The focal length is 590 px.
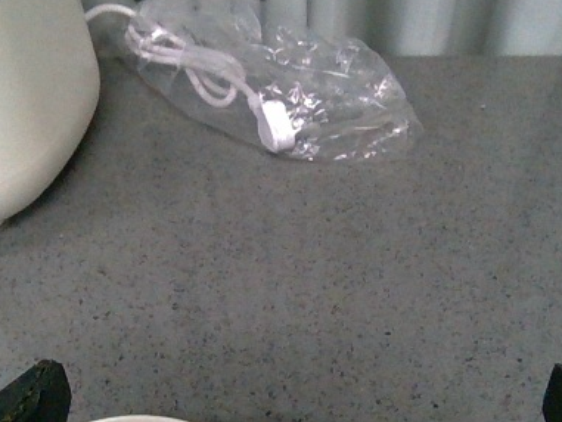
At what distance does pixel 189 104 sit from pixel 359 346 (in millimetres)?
237

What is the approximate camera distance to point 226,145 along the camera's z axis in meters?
0.42

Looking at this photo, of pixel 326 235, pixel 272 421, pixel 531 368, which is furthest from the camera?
pixel 326 235

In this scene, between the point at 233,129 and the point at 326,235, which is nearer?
the point at 326,235

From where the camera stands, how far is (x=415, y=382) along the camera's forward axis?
0.27 meters

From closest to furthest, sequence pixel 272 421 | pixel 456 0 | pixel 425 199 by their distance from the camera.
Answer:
pixel 272 421, pixel 425 199, pixel 456 0

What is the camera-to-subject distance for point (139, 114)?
1.485 feet

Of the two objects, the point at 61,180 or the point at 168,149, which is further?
the point at 168,149

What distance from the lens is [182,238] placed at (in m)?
0.34

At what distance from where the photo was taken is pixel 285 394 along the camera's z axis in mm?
263

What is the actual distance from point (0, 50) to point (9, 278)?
12.1 centimetres

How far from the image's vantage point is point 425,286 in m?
0.32

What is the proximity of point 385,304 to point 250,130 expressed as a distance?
0.570ft

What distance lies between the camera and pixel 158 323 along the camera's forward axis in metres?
0.29

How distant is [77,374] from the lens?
0.888 ft

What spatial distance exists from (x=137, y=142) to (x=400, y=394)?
26.0 cm

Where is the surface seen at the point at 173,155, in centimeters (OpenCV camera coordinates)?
(-7.5, -3.8, 40.9)

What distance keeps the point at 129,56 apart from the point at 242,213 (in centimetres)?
21.4

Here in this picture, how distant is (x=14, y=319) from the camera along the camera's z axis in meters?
0.29

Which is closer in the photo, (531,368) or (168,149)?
(531,368)

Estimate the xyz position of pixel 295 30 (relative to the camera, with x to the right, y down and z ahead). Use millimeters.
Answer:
(10, -133, 442)

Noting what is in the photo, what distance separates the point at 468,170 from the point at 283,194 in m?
0.12

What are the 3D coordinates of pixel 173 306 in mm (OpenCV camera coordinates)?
(-57, 50, 304)
